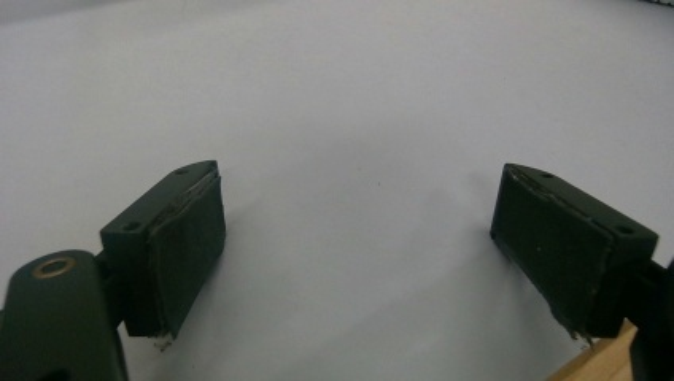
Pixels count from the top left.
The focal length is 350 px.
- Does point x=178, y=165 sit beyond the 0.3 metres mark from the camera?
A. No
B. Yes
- A
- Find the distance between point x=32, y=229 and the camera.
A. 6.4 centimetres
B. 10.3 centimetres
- B
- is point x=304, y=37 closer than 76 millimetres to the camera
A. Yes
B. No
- B
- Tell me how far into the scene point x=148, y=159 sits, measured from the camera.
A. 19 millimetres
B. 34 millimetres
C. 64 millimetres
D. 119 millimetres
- D
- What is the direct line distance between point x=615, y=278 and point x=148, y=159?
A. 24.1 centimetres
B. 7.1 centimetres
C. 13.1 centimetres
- C
